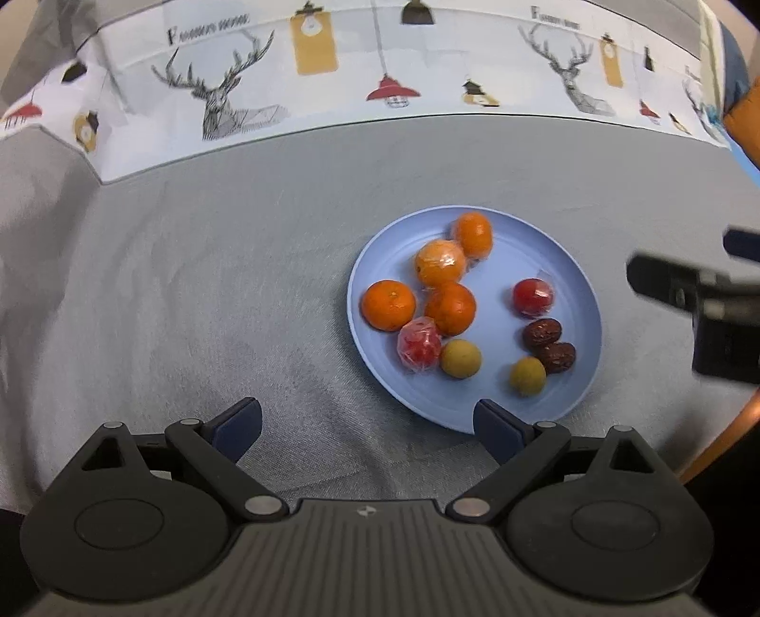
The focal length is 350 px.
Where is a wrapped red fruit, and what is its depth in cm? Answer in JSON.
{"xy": [419, 343], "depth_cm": 22.6}
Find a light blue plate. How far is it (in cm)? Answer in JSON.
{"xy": [380, 257], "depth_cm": 28.0}
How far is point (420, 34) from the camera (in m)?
0.422
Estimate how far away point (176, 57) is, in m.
0.366
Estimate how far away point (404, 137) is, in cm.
39.7
